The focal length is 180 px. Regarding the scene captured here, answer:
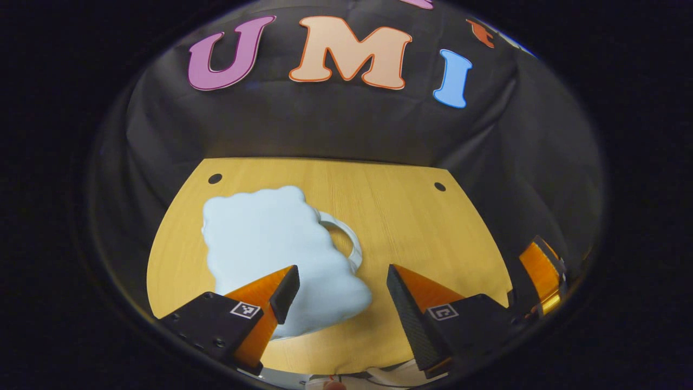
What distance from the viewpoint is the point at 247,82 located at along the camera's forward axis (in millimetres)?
312

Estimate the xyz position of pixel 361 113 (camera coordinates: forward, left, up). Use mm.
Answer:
(455, -48, 287)

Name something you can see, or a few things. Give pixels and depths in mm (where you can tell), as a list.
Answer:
- black cloth wall (335, 124): 481 mm
- white handle (356, 257)

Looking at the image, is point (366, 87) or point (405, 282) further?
point (366, 87)

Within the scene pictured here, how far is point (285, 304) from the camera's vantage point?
0.10 meters

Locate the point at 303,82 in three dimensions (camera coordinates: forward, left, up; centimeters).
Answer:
(35.2, 11.3, 35.1)

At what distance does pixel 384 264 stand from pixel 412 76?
0.59 metres

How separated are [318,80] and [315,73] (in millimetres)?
25

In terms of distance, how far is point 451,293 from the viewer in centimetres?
8.5

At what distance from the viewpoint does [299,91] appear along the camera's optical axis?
0.37m

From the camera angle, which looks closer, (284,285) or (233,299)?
(233,299)

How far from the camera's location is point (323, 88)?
1.230 ft

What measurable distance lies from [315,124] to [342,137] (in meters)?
0.10

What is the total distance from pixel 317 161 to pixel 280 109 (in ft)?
0.84

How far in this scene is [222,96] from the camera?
32.1 cm

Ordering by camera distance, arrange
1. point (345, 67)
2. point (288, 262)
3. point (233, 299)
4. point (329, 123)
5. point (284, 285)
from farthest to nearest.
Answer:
point (329, 123), point (345, 67), point (288, 262), point (284, 285), point (233, 299)

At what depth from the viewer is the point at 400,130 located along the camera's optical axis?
509 mm

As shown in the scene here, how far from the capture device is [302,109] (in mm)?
419
